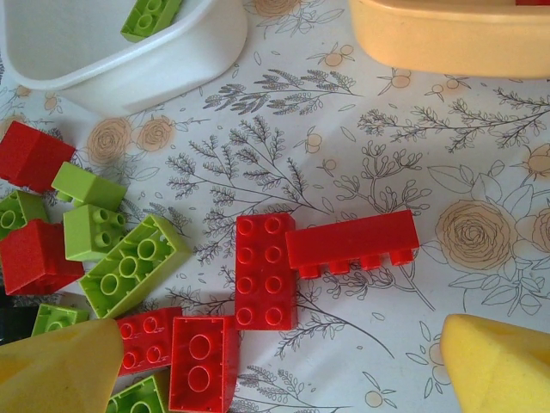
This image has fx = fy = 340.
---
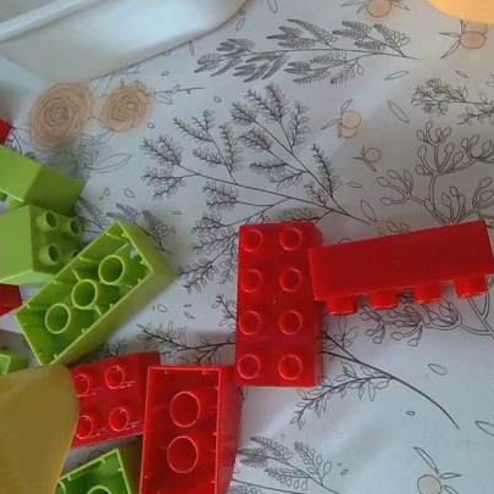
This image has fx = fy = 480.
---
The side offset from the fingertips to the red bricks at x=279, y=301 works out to 7 mm left.
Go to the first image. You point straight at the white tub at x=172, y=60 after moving 64 mm left and 66 mm up.
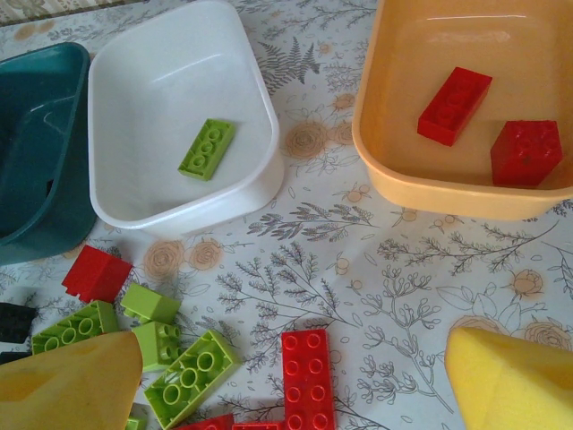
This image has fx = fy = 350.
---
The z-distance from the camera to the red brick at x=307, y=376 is 230 mm.
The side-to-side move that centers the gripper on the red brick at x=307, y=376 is 12 mm right.
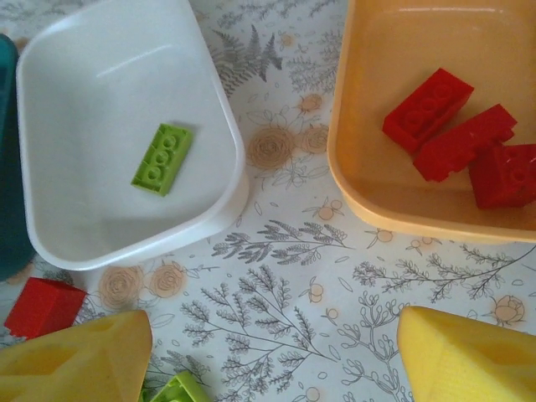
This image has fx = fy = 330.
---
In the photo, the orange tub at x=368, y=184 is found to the right of the gripper.
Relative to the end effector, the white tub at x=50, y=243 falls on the left.
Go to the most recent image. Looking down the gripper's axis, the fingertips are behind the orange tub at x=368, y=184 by 172 mm.
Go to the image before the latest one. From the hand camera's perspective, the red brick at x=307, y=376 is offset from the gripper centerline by 122 mm down.
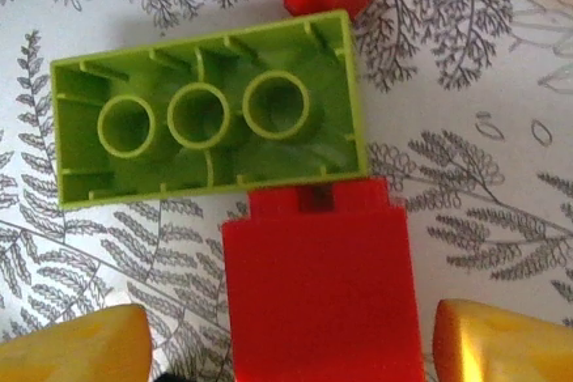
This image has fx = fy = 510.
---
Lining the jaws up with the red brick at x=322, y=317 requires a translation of 5 mm right and 9 mm up.
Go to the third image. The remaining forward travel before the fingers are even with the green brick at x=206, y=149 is 272 mm.
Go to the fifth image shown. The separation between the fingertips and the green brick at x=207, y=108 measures 52 mm.
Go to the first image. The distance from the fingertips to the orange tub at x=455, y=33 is 158 mm.
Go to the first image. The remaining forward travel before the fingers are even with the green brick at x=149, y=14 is 234 mm.
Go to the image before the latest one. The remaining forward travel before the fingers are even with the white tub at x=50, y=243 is 125 mm.
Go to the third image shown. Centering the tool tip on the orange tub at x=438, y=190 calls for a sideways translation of 94 mm right.
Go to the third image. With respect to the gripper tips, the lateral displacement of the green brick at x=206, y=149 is 80 mm left.
